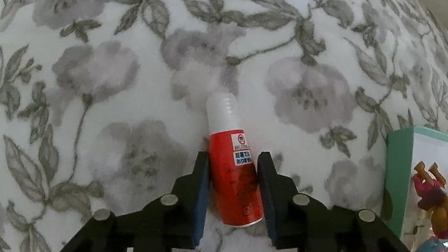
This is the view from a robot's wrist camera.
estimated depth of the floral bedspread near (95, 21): 13.8 centimeters
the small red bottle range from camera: 11.0 centimeters
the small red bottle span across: 2.2 centimeters
